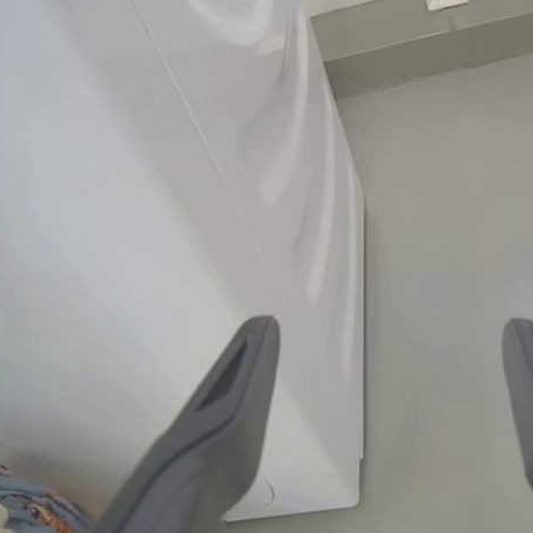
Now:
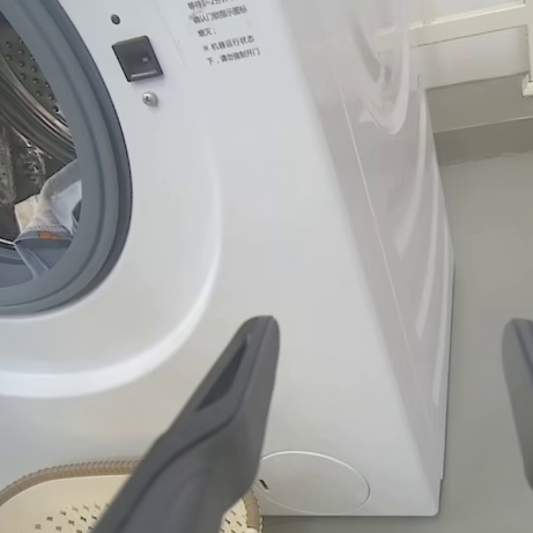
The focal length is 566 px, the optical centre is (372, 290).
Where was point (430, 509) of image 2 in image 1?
[349, 499]
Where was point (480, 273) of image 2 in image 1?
[393, 214]
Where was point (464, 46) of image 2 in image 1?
out of view
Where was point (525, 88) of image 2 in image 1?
[430, 2]
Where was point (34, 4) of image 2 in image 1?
out of view
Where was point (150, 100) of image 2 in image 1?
out of view
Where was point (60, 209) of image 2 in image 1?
out of view
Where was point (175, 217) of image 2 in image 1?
out of view
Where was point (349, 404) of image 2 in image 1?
hidden
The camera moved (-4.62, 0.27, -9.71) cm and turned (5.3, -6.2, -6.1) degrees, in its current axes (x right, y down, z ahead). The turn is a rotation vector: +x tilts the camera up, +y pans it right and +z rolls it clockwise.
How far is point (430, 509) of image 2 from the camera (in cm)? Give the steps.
Same point in image 1: (349, 499)
Lens distortion: small
Without the rotation = (349, 499) rotated by (-5.3, 6.2, 6.1) degrees = (385, 560)
Shift in y = 560 - 509 = 51 px
Pixels from centre = 560 - 290 = 270 px
Depth = (focal length × move down - pixels from centre × move ahead) / shift = (566 × 0.27 - 270 × (-9.71)) / 51 = (152.82 - (-2621.7)) / 51 = 2774.52 / 51 = 54.4 cm
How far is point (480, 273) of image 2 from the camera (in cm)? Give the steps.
Same point in image 1: (393, 214)
Lens distortion: small
Without the rotation = (393, 214) rotated by (-5.3, 6.2, 6.1) degrees = (460, 272)
Shift in x = 460 - 480 = -20 px
Pixels from centre = 460 - 372 = 88 px
Depth = (focal length × move right - pixels from centre × move ahead) / shift = (566 × (-4.62) - 88 × (-9.71)) / (-20) = (-2614.92 - (-854.48)) / (-20) = -1760.44 / (-20) = 88.0 cm
